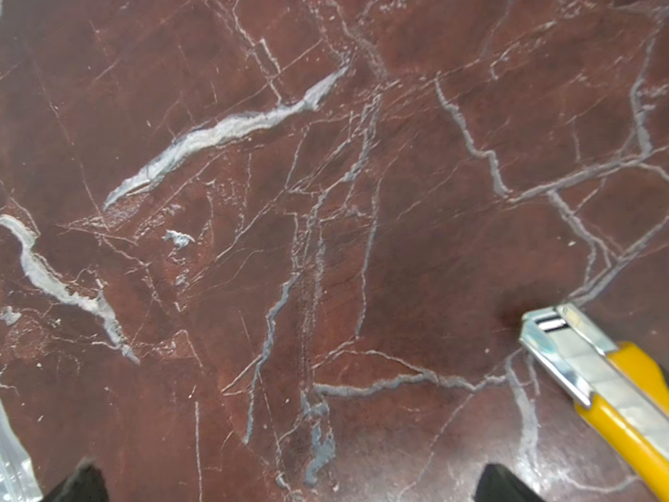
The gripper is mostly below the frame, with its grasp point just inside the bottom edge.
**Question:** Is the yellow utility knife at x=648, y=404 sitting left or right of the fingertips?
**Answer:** Right.

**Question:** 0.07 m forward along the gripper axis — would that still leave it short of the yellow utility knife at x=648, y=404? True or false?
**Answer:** False.

